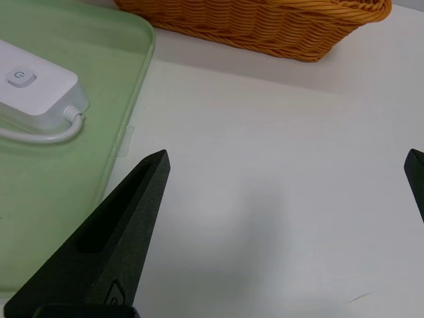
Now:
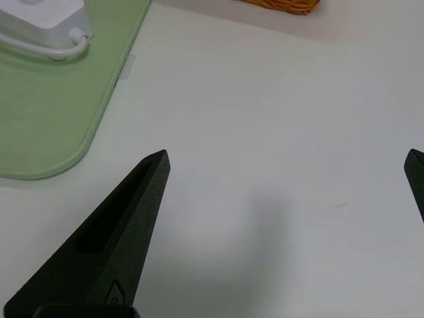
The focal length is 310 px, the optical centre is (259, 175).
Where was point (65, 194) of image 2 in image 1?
hidden
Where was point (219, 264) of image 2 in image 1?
out of view
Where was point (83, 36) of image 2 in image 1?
[78, 114]
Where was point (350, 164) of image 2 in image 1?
[369, 244]
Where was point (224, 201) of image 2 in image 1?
[233, 304]
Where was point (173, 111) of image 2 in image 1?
[176, 193]
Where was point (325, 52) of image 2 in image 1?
[338, 105]
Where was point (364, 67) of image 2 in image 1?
[380, 120]
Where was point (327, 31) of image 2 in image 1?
[340, 78]
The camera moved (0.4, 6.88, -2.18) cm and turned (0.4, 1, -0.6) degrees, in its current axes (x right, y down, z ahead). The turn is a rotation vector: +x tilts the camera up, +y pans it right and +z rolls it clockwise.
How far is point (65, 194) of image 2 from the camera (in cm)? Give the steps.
Match in image 1: hidden, so can't triangulate
Depth by eye ≈ 20.5 cm
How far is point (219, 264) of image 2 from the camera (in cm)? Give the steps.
Match in image 1: out of view, so can't triangulate
Depth by eye ≈ 20.5 cm
